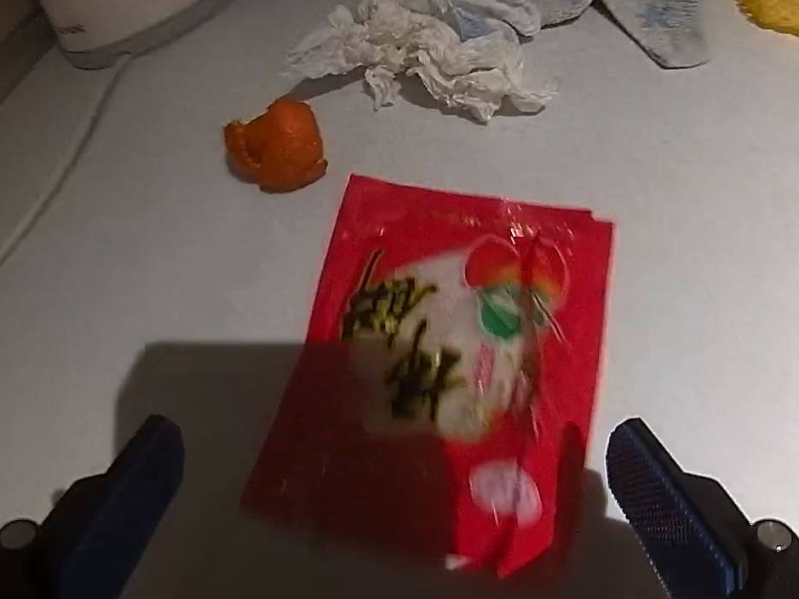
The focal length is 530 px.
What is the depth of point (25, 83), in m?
0.312
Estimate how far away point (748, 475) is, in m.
0.117
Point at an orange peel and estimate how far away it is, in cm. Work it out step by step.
Position in the image: (277, 144)
Edge pixels: (262, 112), (289, 192)
Size in pixels = √((289 − 262)² + (192 − 112)²) = 84 px
Real size ≈ 3.1 cm
Depth = focal length × real size / size in pixels = 530 × 3.1 / 84 = 19.6 cm
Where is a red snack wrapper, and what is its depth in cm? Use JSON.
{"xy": [447, 361], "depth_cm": 14.4}
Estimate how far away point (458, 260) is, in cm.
16.2
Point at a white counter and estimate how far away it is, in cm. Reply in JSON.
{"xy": [745, 242], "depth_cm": 15.5}
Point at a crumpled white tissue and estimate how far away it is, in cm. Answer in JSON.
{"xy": [422, 50], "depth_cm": 19.6}
